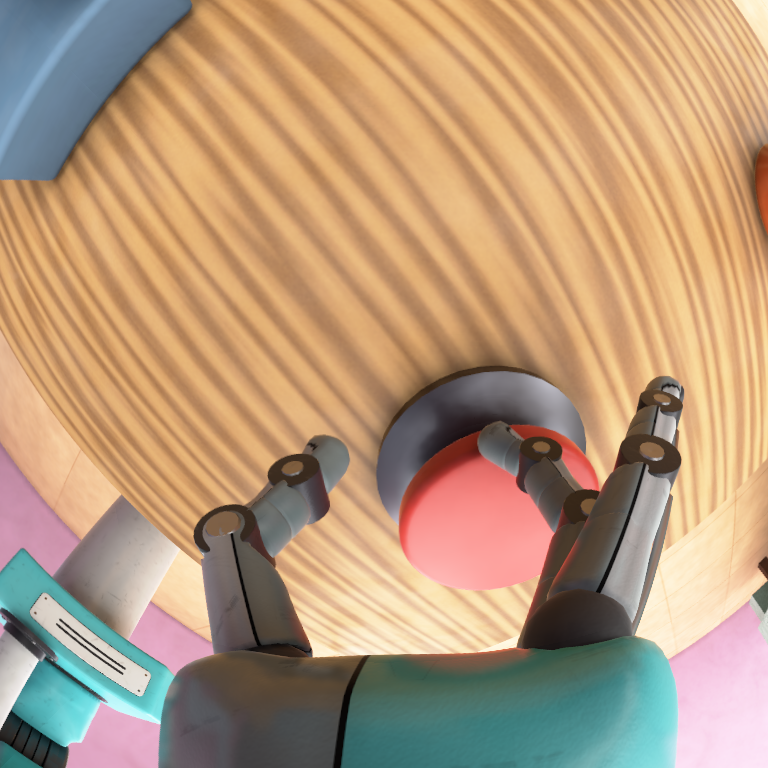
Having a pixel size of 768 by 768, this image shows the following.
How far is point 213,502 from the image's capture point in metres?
0.20

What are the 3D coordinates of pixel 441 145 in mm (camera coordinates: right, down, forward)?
(24, -99, 123)

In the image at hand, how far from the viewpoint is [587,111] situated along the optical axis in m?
0.11

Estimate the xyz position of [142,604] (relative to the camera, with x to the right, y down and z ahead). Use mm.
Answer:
(-414, 378, 425)

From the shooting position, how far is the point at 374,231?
0.14 metres

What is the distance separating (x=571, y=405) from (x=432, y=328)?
0.254 feet

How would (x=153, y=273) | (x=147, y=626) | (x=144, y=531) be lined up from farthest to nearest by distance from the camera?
(x=147, y=626) > (x=144, y=531) > (x=153, y=273)

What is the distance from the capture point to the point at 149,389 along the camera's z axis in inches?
6.65

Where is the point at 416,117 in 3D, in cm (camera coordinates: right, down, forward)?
(1.4, -11.1, 11.8)

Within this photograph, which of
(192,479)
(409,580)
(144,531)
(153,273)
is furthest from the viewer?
(144,531)

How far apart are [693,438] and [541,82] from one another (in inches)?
8.92

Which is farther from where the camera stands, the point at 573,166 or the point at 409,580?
the point at 409,580

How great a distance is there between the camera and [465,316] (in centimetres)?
15.0

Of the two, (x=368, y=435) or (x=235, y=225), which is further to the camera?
(x=368, y=435)

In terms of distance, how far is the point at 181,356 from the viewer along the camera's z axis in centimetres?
16.1

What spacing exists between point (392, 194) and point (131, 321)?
147 millimetres

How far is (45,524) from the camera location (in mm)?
1311

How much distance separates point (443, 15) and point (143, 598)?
0.77 metres

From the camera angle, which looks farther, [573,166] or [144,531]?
[144,531]

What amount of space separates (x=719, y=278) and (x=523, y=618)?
289 millimetres

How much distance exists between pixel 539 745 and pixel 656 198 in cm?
20.2

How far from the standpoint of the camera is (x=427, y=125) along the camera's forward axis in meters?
0.12

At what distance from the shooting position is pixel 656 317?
0.14 m
